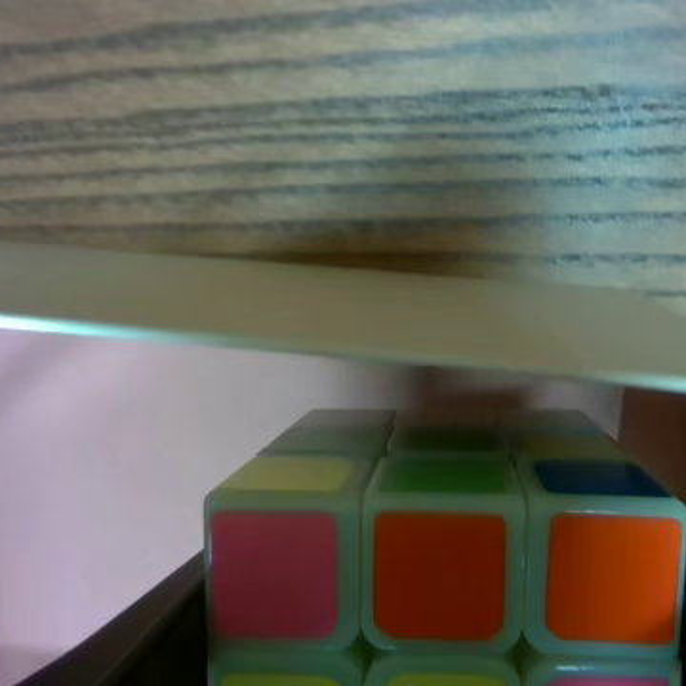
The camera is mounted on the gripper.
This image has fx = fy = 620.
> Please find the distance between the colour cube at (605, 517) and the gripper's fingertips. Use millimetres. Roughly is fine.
36 mm.
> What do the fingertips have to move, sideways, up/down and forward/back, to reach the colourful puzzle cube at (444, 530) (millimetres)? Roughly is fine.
Right: 1 mm / up: 23 mm / back: 18 mm.
